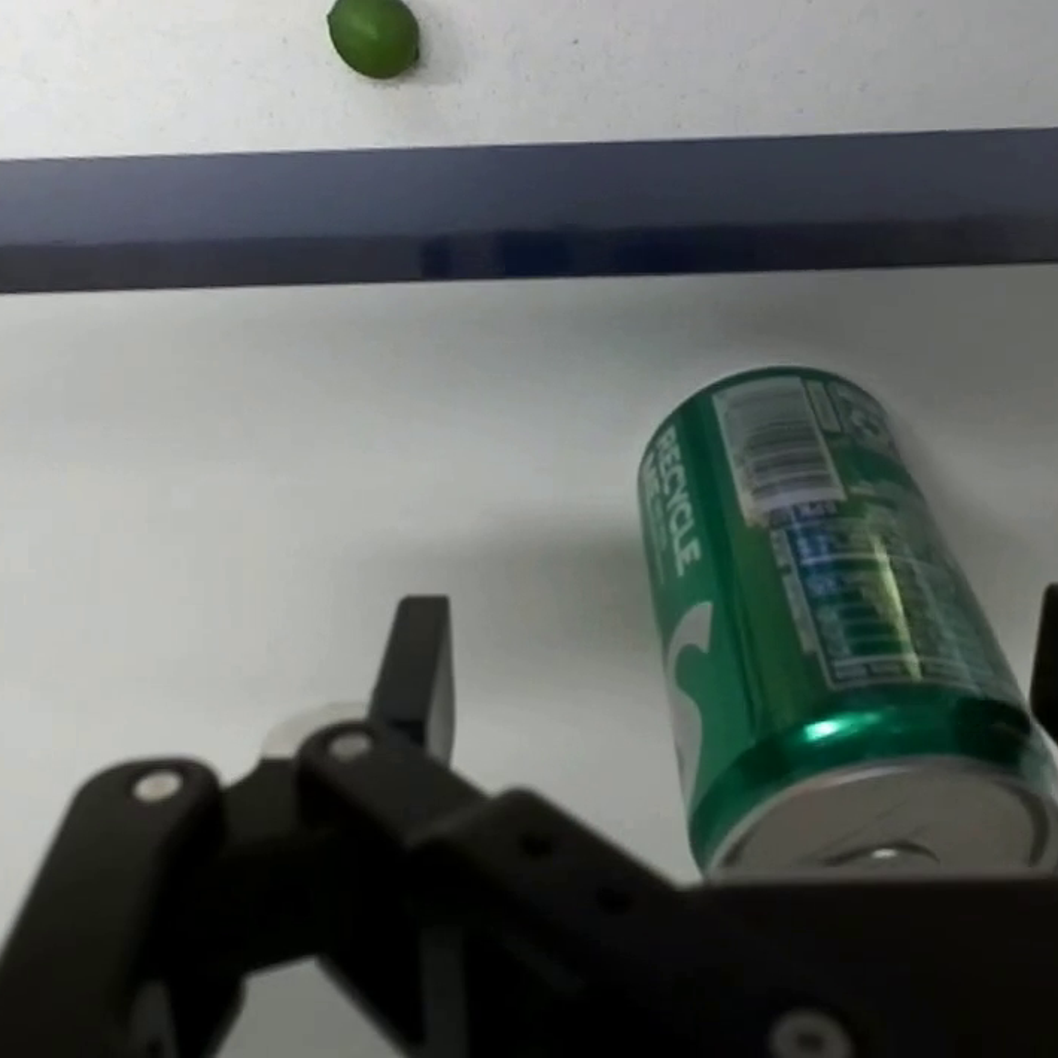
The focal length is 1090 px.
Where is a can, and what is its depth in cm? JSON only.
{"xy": [792, 580], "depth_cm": 18.0}
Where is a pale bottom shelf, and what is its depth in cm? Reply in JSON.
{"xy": [67, 504], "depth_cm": 23.9}
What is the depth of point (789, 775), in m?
0.159
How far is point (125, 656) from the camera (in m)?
0.265
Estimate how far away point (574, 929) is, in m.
0.080
